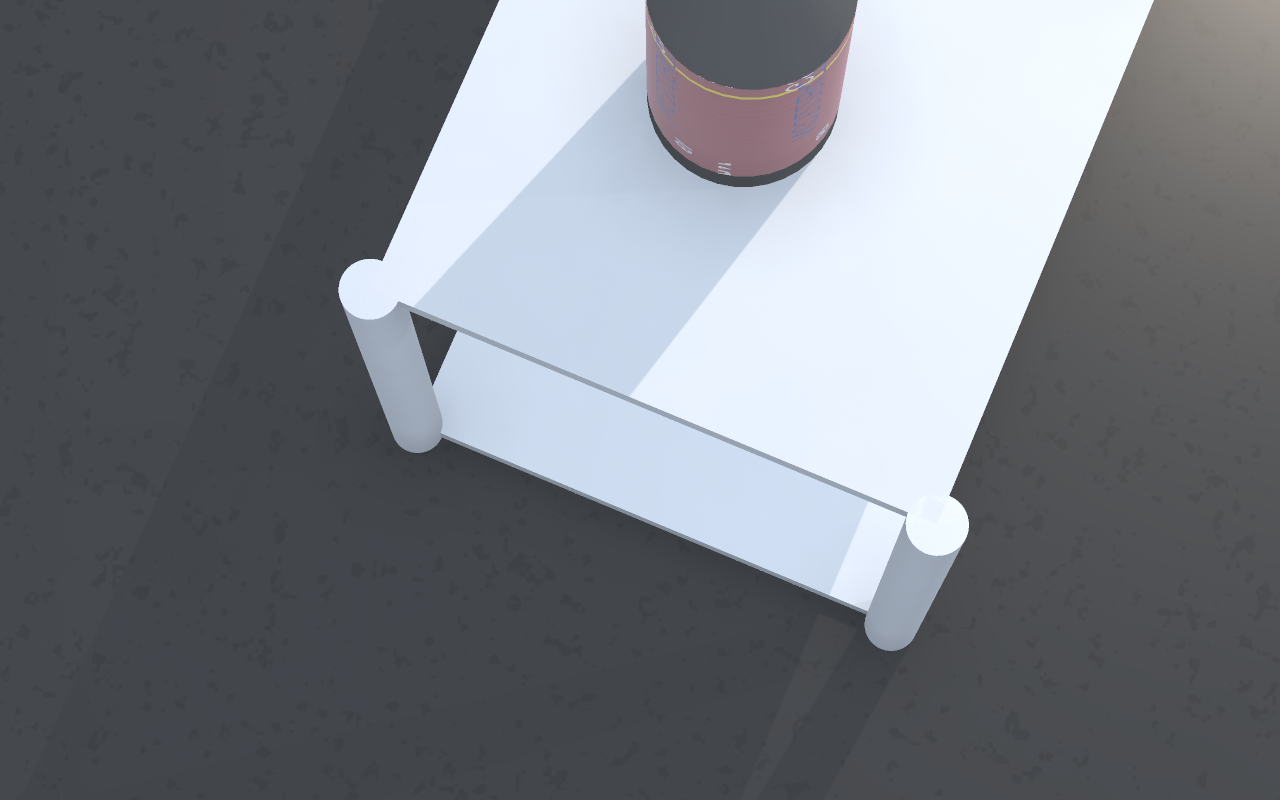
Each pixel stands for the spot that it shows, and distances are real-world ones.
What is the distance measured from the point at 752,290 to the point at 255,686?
0.344m

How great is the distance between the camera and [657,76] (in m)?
1.219

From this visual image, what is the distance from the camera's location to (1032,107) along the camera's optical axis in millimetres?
1295

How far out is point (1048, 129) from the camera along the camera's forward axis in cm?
129.3

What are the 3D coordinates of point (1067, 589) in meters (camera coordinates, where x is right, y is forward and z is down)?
(0.177, 1.524, 0.078)

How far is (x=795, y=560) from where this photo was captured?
1.517 metres

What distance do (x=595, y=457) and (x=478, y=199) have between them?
0.843 ft

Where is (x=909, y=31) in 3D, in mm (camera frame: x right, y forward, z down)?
(95, 1300, -130)

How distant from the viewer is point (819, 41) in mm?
1146

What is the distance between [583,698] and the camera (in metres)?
1.516

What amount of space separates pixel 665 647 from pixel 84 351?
0.273 meters

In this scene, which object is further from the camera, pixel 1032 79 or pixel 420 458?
pixel 420 458

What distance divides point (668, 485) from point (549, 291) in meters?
0.255

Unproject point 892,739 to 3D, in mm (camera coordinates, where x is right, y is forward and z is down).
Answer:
(104, 1512, 139)

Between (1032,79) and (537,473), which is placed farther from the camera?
(537,473)

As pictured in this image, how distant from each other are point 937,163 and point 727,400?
112 mm

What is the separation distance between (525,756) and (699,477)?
0.135 meters

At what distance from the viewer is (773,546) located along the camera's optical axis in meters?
1.518

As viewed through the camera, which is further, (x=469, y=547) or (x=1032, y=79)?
(x=469, y=547)

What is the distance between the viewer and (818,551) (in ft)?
4.979

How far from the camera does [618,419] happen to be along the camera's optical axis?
5.015ft
